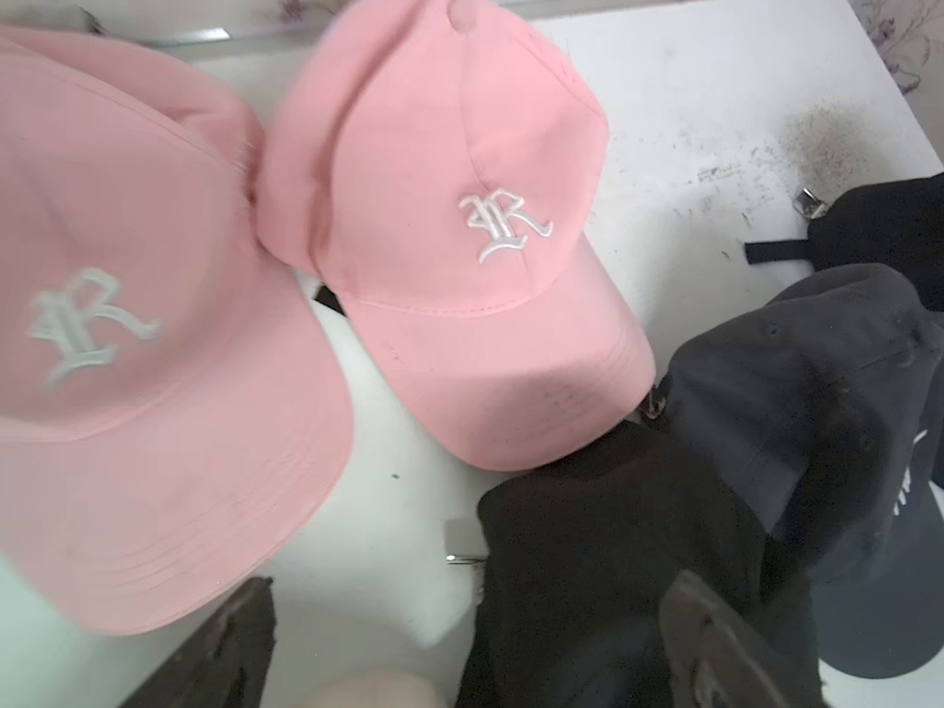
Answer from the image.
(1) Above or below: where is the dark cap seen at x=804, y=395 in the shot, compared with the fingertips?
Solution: above
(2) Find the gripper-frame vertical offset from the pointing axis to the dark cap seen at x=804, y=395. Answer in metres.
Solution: 0.052 m down
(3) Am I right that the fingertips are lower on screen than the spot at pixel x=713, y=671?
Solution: no
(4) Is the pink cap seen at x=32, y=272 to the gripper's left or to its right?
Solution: left
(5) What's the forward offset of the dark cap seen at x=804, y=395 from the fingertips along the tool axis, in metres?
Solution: 0.140 m
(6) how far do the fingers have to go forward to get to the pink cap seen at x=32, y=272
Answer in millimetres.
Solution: 126 mm
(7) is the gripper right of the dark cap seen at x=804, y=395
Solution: no
